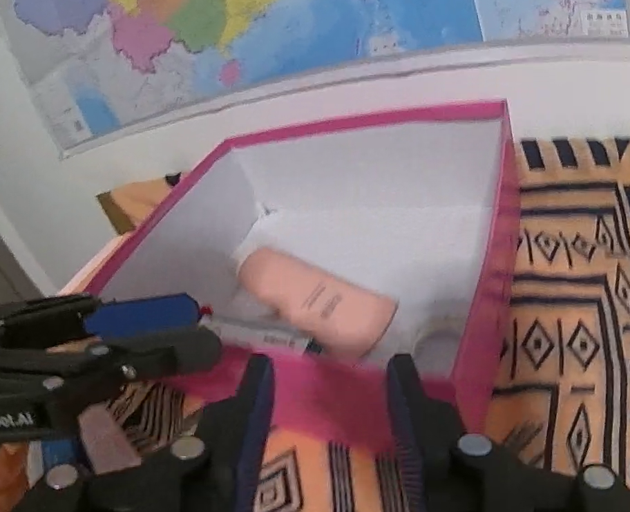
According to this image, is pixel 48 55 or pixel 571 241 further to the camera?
pixel 48 55

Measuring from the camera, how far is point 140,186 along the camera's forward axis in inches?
24.17

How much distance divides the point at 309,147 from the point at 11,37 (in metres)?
0.675

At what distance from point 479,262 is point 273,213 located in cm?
25.1

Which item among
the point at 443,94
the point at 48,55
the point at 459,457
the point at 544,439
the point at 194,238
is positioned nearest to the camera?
the point at 459,457

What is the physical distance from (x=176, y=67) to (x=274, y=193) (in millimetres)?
207

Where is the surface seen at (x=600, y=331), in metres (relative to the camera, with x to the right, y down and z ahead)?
(0.191, 0.050, 0.236)

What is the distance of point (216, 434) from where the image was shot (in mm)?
84

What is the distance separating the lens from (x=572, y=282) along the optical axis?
0.906ft

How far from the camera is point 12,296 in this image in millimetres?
1264

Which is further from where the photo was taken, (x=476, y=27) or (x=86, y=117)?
(x=86, y=117)

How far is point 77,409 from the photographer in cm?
11.7

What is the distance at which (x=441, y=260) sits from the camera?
1.105 ft

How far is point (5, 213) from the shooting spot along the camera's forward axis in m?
1.190

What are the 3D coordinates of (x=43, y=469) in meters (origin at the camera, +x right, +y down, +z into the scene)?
(-0.228, 0.176, 0.269)

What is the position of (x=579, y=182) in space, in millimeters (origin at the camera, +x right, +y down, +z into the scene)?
(219, -62, 301)

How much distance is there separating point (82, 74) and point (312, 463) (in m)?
0.635

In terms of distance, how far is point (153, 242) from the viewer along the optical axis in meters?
0.368

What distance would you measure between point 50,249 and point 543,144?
1.305 meters

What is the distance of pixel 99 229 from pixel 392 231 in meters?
0.721

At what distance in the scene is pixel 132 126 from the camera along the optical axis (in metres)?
0.582

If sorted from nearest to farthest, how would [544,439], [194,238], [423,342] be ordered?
[544,439], [423,342], [194,238]

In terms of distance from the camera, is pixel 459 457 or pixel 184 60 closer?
pixel 459 457
